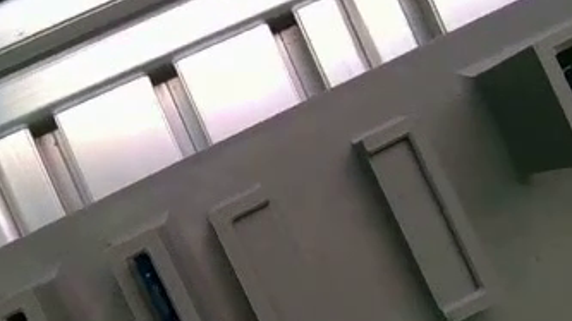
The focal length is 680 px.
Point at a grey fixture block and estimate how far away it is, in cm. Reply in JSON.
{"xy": [402, 162], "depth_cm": 19.2}
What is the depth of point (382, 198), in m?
0.199
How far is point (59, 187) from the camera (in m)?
0.209
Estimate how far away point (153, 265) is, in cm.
17.8
